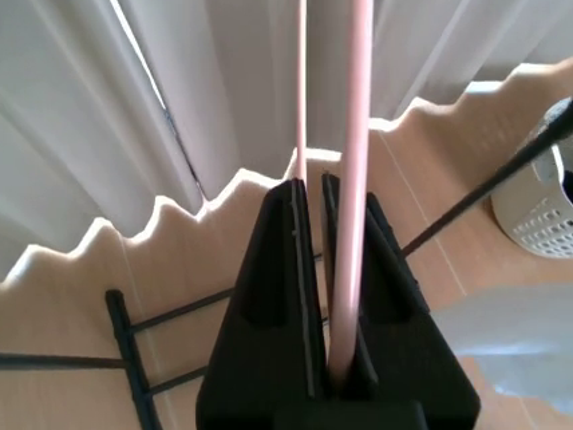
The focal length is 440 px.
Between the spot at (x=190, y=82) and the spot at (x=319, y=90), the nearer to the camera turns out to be the spot at (x=190, y=82).
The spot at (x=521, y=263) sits 123.2 centimeters from the camera.
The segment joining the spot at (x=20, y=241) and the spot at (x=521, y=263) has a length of 134.5 centimeters.
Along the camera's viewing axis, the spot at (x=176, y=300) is 117.2 centimeters out.
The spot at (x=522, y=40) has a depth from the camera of 116.2 centimeters.
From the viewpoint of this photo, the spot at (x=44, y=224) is 100.6 centimeters away.
